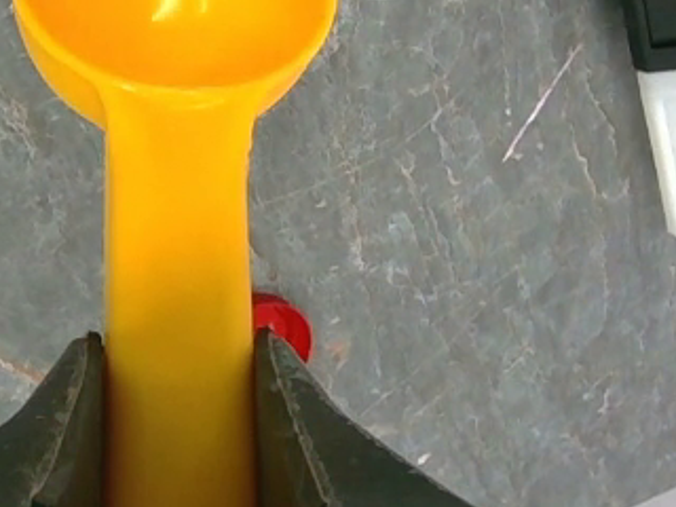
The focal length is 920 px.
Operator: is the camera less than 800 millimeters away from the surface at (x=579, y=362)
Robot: yes
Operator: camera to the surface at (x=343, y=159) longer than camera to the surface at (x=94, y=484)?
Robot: yes
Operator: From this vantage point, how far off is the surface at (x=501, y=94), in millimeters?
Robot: 478 millimeters
